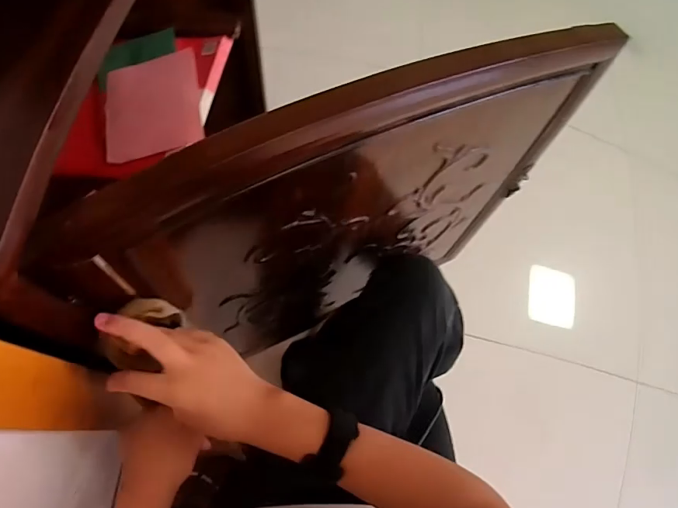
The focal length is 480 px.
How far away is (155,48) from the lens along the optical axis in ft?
2.48

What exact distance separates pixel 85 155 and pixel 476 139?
0.61m

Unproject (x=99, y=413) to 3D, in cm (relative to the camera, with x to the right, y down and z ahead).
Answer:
(-24.0, 15.8, 41.9)

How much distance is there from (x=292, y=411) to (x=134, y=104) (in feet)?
1.92

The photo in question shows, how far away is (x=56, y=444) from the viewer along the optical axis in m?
0.35

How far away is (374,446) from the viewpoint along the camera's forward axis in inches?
13.94

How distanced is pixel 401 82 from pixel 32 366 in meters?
0.36

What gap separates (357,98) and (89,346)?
312 mm

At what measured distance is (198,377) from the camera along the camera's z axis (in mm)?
345

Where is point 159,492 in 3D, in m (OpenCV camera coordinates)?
(-0.153, 0.208, 0.360)

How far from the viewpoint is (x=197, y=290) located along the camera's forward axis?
0.57 m

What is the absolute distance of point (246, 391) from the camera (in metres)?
0.36

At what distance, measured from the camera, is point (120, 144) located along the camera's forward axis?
680 mm

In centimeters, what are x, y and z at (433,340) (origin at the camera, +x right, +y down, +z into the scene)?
(11.1, 9.6, 54.5)

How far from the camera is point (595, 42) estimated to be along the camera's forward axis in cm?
42.9

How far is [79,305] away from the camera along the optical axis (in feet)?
1.17
